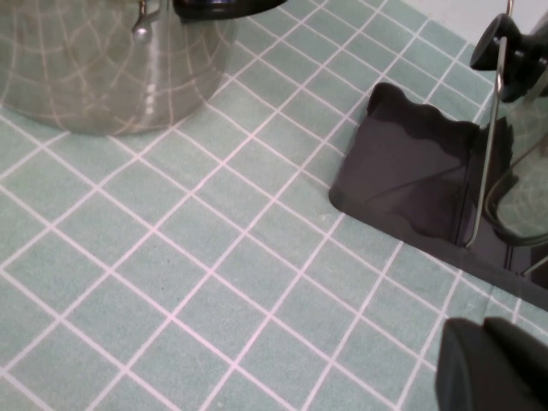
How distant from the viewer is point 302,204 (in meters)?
0.393

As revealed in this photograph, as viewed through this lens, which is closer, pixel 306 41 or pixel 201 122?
pixel 201 122

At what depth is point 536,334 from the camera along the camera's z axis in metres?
0.383

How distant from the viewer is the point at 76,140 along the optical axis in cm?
37.2

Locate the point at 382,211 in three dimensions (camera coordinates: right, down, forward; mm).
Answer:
(84, -4, 399)

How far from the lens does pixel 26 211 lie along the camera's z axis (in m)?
0.333

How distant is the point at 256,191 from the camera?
38.9cm

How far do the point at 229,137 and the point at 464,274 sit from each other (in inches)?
8.24

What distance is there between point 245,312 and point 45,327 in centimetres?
11.7

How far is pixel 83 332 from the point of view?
30.2 centimetres

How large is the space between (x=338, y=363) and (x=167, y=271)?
12.5 cm

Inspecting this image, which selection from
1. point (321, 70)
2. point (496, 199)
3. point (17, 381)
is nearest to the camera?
point (17, 381)

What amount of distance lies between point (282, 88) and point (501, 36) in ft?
0.616

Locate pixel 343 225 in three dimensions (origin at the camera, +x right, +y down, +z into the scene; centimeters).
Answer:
(5.4, 0.7, 39.2)

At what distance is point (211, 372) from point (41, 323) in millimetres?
101

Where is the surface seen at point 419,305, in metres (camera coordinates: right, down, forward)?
(0.104, 0.063, 0.370)

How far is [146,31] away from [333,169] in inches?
7.18

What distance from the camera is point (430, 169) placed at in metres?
0.450

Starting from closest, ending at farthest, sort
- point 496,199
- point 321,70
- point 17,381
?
1. point 17,381
2. point 496,199
3. point 321,70

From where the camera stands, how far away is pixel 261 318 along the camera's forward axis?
13.17 inches

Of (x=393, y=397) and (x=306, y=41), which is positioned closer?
(x=393, y=397)

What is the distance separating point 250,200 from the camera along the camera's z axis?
0.383 meters

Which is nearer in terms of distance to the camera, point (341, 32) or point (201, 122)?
point (201, 122)
